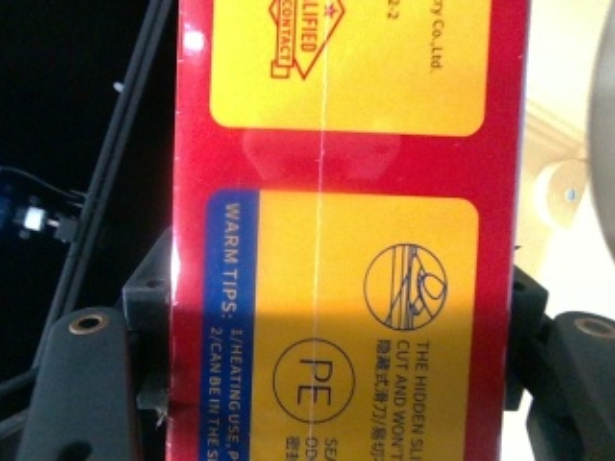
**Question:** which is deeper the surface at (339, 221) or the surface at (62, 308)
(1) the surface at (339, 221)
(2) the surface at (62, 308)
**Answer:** (2) the surface at (62, 308)

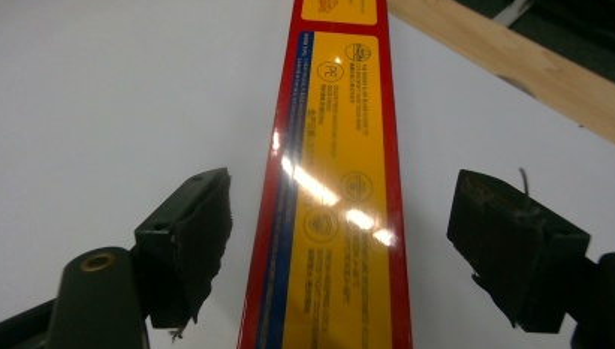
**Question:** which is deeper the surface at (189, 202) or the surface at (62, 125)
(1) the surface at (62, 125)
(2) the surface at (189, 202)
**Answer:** (1) the surface at (62, 125)

